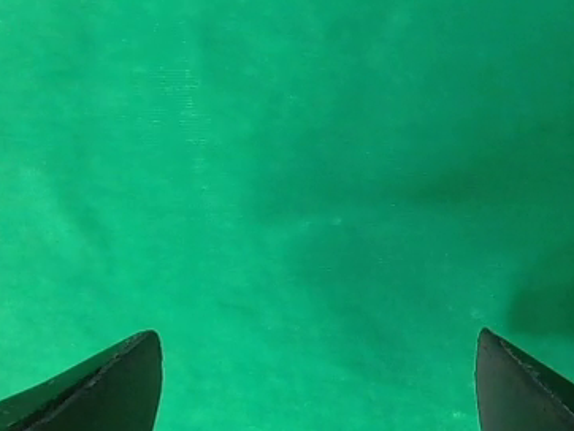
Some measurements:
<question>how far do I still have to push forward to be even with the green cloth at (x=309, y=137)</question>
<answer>Approximately 2.1 inches.</answer>
